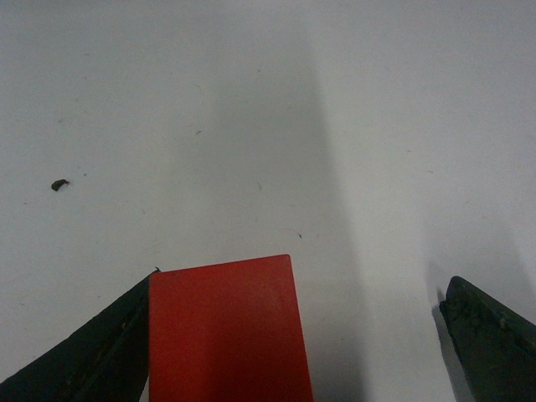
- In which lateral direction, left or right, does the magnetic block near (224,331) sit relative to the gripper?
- Left
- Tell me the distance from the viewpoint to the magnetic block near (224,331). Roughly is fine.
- 3 inches
